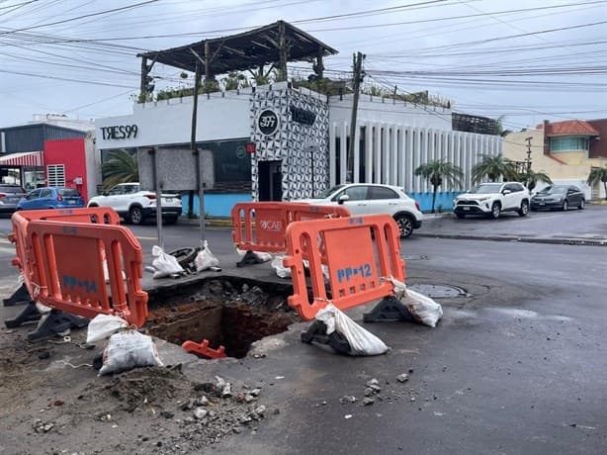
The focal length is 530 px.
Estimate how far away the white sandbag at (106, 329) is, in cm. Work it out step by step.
Opposite edges: (86, 344), (126, 320)
Physical size ≈ 40.8 cm
Size in the image = √((126 − 86)² + (344 − 320)²) = 47 px
Distance from the camera = focal length × physical size / size in the image = 530 × 40.8 / 47 = 460.1 cm
